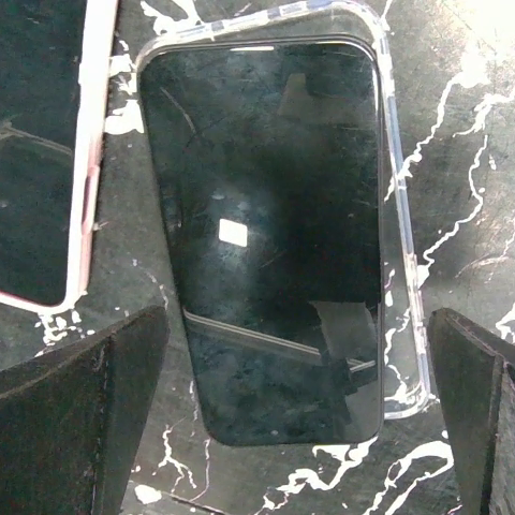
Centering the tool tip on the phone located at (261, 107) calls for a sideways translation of 10 mm to the left.
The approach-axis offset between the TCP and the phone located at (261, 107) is 44 mm.
